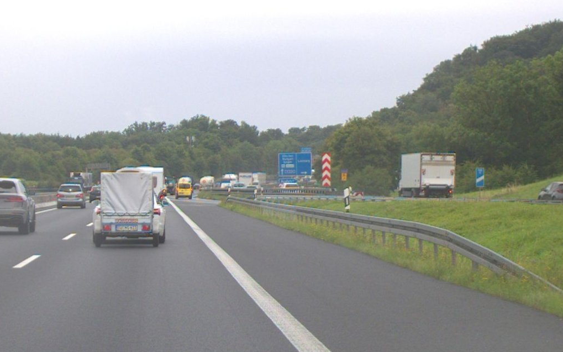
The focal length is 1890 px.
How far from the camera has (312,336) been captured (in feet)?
62.1

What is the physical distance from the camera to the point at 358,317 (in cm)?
2164

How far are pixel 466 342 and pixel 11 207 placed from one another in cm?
3839

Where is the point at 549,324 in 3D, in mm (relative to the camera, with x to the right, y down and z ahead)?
(2889, 1587, 20595)

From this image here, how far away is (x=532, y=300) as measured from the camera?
25.1m

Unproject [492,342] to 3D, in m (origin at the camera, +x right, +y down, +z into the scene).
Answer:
(2.01, 1.58, 18.18)

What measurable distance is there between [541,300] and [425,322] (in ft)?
13.2

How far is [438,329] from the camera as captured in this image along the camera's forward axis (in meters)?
20.0

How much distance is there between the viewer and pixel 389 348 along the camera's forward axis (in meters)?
17.6

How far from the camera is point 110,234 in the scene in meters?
44.6

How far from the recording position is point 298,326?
20033 millimetres

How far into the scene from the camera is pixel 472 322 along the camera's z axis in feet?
67.8

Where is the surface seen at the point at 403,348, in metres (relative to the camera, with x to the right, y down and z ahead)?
(1.12, 1.59, 17.58)

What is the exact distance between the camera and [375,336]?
62.4 feet
